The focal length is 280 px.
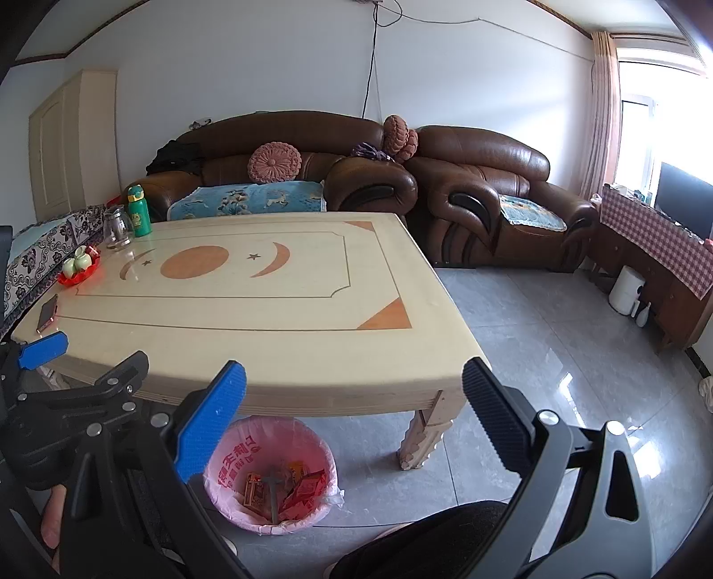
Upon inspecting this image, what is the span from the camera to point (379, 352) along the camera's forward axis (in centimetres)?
43.1

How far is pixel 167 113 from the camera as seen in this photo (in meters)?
1.629

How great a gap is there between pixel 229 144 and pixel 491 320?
205.2 cm

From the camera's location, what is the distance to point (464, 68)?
1.636 meters

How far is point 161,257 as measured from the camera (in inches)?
26.43

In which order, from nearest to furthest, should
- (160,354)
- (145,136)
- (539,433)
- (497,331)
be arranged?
(539,433) < (160,354) < (497,331) < (145,136)

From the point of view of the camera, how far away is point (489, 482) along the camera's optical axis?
58.2 centimetres

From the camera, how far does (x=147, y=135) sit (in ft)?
5.557

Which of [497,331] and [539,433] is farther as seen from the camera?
[497,331]

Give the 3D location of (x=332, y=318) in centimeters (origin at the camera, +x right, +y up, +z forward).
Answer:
(-4.5, -5.8, 49.7)

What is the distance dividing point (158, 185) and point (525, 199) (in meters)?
2.674

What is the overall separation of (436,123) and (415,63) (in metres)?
0.564

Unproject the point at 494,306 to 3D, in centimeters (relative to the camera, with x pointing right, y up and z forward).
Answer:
(73.9, -10.6, 133.9)

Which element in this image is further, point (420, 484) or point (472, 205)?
point (472, 205)

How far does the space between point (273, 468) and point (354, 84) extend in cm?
236.3

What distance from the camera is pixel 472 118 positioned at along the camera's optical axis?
1876 mm

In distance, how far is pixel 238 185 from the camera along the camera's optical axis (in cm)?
154.2
